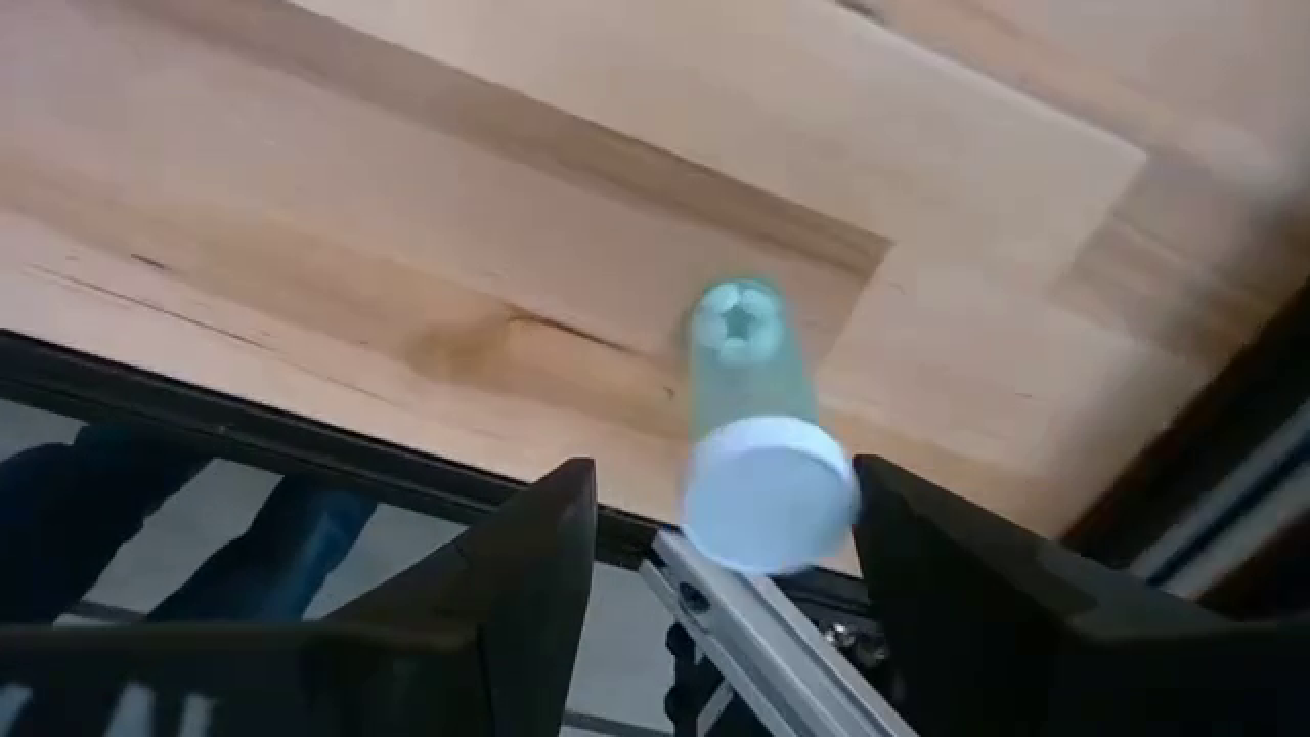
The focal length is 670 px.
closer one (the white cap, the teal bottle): white cap
